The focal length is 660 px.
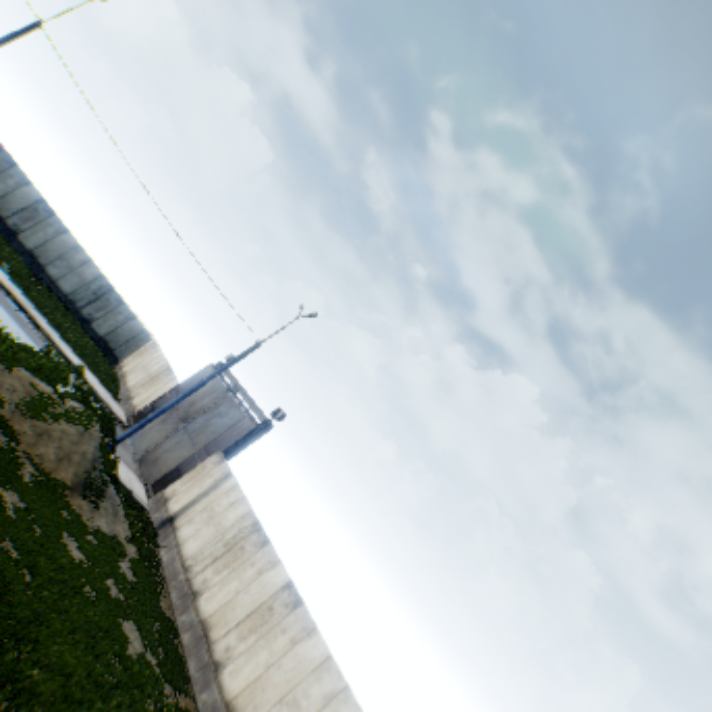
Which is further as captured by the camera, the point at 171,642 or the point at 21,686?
the point at 171,642

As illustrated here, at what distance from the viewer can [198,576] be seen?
2394cm

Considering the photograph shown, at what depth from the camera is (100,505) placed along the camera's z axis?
75.9 feet

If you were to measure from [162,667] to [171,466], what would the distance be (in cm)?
1481

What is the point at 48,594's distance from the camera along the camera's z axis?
15258 millimetres

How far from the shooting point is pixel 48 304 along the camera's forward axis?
42.6m

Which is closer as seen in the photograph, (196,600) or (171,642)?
(171,642)

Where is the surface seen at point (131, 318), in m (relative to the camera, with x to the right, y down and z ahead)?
(-15.88, -2.80, 50.72)

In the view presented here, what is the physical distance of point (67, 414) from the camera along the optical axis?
74.0 ft

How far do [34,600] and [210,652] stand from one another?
735cm

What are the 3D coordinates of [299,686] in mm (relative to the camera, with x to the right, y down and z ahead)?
(-1312, 8469, 17620)

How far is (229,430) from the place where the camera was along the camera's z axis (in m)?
32.4

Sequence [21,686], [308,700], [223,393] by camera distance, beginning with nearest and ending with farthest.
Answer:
[21,686], [308,700], [223,393]

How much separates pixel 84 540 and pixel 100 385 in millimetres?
21725

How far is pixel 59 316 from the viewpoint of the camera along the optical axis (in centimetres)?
4149

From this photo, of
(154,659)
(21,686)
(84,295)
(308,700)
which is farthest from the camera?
(84,295)

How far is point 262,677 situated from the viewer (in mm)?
18549

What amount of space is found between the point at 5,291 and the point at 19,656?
26.5 m

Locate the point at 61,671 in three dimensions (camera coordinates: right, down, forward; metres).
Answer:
(-5.30, 5.79, 13.17)

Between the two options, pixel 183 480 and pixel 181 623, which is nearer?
pixel 181 623

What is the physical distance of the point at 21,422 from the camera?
21112mm

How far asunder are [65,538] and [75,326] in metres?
29.1

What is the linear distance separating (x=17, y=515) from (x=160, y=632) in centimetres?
597
